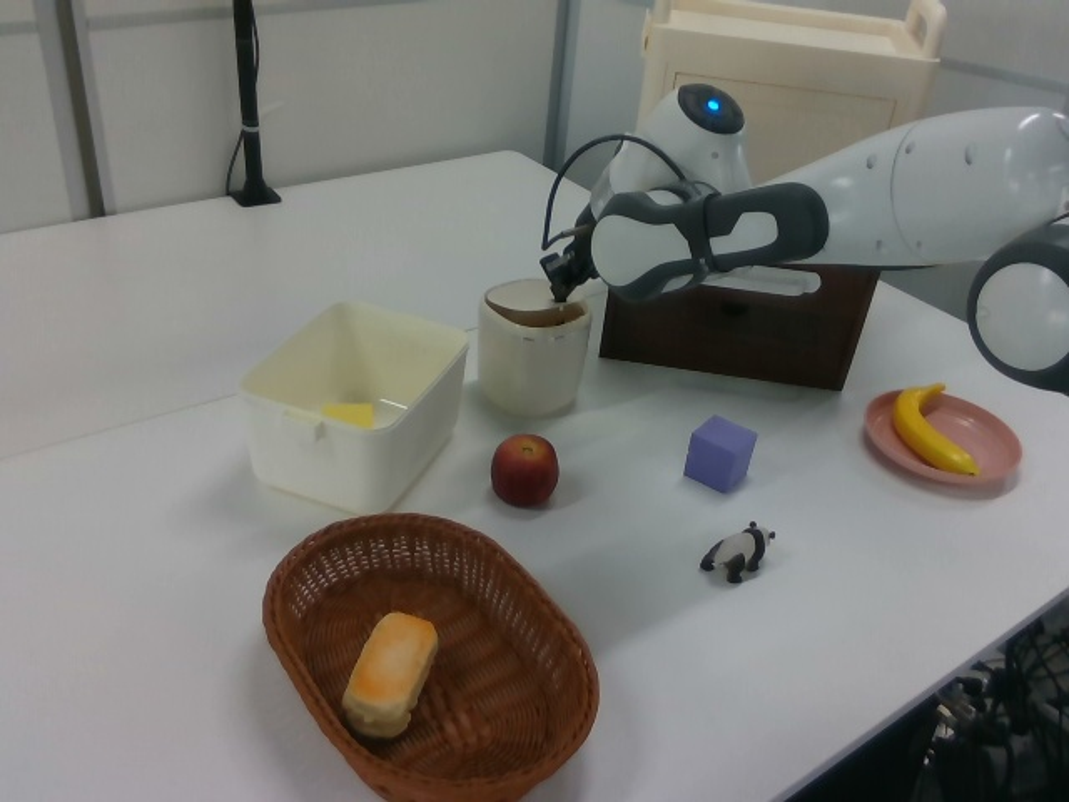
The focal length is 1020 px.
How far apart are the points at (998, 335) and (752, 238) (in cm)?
23.2
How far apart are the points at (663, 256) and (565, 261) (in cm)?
26.9
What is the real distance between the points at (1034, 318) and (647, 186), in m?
0.462
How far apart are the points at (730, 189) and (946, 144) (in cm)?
26.2
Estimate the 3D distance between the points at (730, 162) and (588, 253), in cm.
22.0
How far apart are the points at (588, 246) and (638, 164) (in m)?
0.141
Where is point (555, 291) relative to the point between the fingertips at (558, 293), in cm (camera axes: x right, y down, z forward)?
-0.5, 0.0, -2.1
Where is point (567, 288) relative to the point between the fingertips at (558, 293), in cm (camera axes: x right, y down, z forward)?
0.9, -0.3, -3.1
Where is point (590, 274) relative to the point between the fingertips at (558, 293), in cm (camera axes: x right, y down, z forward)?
3.6, -1.5, -5.8
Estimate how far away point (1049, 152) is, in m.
0.671
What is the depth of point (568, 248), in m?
1.141
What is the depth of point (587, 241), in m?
1.113
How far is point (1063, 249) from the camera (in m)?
0.610
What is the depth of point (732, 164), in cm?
95.1
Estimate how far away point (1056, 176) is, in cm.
67.2
